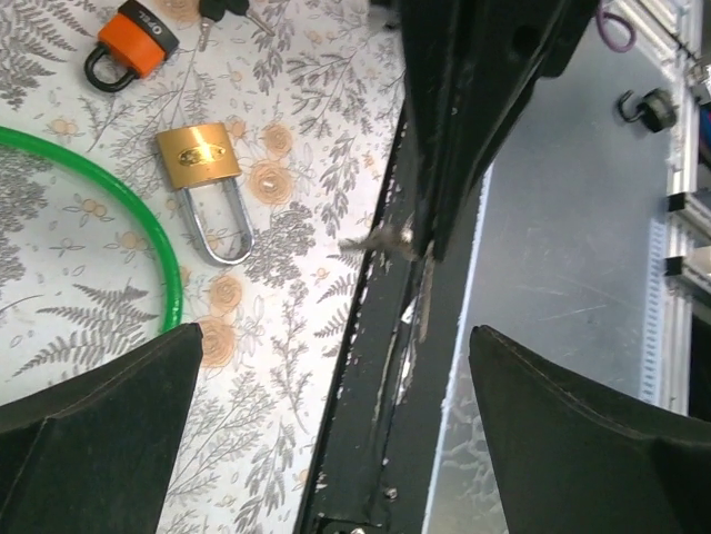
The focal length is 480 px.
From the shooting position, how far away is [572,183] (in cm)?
65.1

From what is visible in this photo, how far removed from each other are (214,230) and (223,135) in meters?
0.079

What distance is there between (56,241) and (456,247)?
14.69 inches

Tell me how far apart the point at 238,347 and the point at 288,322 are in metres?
0.049

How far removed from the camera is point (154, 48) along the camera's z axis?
0.364 meters

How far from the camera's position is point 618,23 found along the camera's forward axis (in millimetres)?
780

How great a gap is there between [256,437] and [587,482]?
340mm

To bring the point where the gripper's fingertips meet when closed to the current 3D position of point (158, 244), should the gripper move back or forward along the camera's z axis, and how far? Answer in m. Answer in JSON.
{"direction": "forward", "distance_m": 0.205}

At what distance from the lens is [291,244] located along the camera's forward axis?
423 mm

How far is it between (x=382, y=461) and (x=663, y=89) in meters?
0.743

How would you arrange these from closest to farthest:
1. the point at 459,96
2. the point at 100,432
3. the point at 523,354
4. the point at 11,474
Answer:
the point at 11,474, the point at 100,432, the point at 523,354, the point at 459,96

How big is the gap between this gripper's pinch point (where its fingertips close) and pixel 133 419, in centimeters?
6.5

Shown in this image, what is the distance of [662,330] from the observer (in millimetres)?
718

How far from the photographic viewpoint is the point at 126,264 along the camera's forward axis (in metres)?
0.350

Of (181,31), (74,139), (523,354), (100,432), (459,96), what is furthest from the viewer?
(181,31)

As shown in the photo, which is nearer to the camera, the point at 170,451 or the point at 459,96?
the point at 170,451

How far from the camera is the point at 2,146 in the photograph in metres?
0.319

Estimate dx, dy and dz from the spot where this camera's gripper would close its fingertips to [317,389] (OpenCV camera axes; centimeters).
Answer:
(-2.7, 8.7, 26.6)

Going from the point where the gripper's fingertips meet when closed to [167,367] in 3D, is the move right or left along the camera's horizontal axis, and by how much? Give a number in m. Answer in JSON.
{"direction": "left", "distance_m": 0.041}

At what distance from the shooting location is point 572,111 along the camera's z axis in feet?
2.219

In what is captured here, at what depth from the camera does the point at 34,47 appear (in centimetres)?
33.8

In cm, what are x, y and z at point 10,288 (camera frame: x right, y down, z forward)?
(-23.1, 1.4, 31.0)

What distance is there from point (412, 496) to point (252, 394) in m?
0.187

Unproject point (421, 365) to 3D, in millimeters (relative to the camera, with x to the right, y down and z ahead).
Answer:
(65, 97, 474)

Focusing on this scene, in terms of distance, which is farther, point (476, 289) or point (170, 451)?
point (476, 289)

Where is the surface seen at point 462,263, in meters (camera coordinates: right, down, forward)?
(0.116, -0.004, 0.523)

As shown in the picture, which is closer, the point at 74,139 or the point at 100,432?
the point at 100,432
